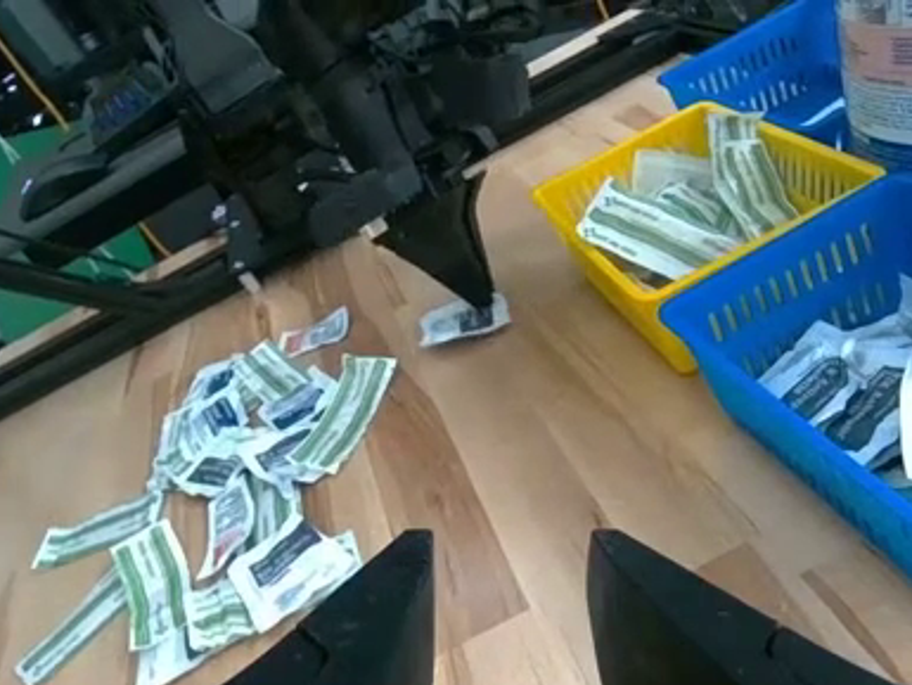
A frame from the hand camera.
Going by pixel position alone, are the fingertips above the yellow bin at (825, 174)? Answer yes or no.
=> no
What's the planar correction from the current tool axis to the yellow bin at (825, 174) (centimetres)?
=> 15.8 right, 4.1 up
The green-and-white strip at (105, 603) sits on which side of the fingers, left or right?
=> left
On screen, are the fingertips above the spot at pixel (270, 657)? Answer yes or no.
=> yes
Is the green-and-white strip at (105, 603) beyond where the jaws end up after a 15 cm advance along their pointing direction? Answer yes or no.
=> yes
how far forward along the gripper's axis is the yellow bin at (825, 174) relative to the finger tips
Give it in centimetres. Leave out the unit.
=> 26.2
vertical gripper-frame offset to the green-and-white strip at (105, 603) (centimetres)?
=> 17.5 down
